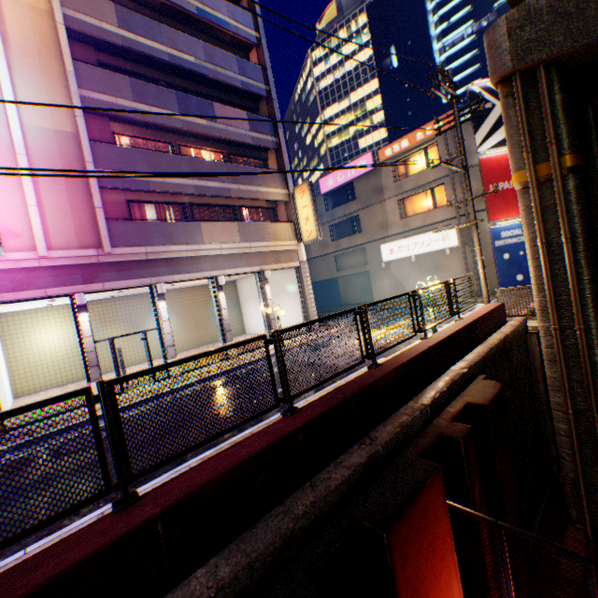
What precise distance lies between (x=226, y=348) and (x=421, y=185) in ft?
74.9

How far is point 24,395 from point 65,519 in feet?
47.8

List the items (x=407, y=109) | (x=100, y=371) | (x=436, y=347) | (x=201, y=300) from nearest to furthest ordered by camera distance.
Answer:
(x=436, y=347) < (x=100, y=371) < (x=201, y=300) < (x=407, y=109)

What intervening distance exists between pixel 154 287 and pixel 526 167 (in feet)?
46.2

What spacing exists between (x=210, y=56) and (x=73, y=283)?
13529 mm

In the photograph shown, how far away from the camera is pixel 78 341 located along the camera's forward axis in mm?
17016

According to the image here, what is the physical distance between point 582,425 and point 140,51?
21944mm

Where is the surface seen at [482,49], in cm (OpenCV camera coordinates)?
(2512, -3407, 4091)

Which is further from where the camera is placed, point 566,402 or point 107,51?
point 107,51

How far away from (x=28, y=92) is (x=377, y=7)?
61.8m

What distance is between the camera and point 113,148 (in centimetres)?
1225

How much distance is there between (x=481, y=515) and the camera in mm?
4695

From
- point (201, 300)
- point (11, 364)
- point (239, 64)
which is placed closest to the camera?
point (11, 364)

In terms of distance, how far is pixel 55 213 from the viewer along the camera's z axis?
10938mm

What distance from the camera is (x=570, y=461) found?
9.30m

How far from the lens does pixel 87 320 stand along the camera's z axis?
1130 cm

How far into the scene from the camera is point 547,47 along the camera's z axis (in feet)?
25.4

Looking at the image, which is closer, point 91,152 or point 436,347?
point 436,347

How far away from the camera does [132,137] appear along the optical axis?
14.2 metres

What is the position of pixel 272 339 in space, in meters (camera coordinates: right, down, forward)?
(-0.41, 0.62, 4.57)

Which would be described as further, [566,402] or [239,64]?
[239,64]

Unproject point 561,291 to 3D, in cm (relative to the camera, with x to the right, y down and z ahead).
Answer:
(772, -23, 881)

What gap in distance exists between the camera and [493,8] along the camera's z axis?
129 feet
